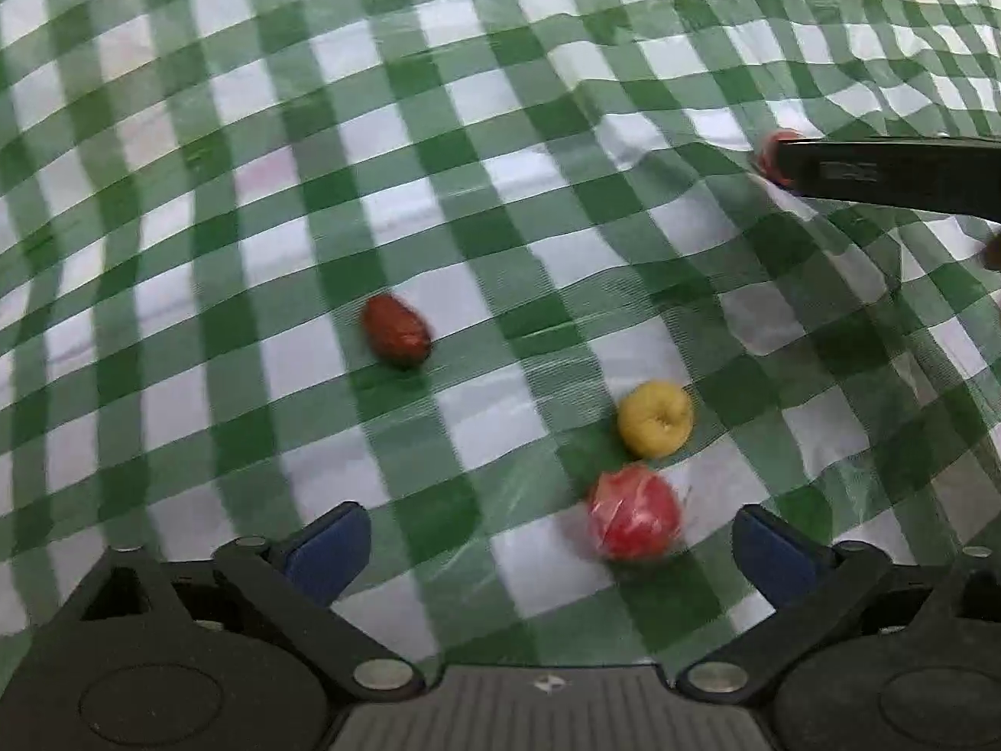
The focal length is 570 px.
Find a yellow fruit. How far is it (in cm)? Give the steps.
Location: (655, 418)
Endpoints: (620, 437), (693, 401)
Size in pixels = √((693 - 620)² + (437 - 401)²) = 81 px
Physical size ≈ 2.9 cm
Depth = focal length × physical size / size in pixels = 570 × 2.9 / 81 = 20.4 cm
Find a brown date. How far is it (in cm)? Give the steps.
Location: (394, 331)
Endpoints: (372, 353), (416, 310)
Size in pixels = √((416 - 372)² + (353 - 310)²) = 62 px
Physical size ≈ 2.3 cm
Depth = focal length × physical size / size in pixels = 570 × 2.3 / 62 = 21.1 cm
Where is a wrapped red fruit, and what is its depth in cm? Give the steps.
Location: (636, 522)
Endpoints: (627, 466), (642, 560)
Size in pixels = √((642 - 627)² + (560 - 466)²) = 95 px
Physical size ≈ 3.1 cm
Depth = focal length × physical size / size in pixels = 570 × 3.1 / 95 = 18.6 cm
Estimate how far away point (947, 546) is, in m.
0.174
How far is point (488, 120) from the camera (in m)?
0.279
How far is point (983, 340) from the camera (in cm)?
22.9
